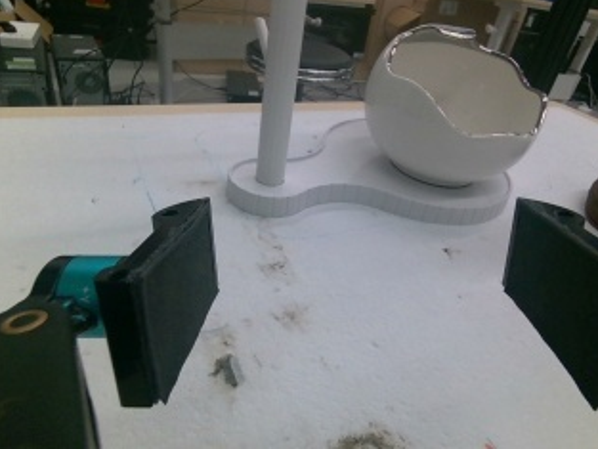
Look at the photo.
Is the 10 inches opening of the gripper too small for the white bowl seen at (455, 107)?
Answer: No.
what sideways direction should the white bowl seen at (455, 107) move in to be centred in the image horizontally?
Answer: left
